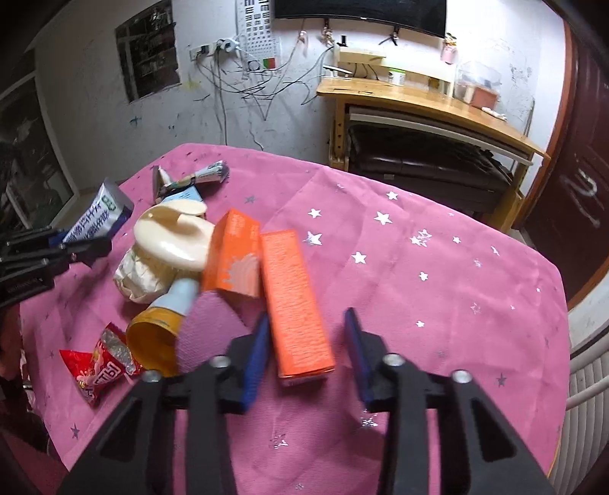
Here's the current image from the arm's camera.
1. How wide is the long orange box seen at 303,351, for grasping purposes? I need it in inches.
0.9 inches.
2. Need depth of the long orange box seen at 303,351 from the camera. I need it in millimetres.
99 millimetres.
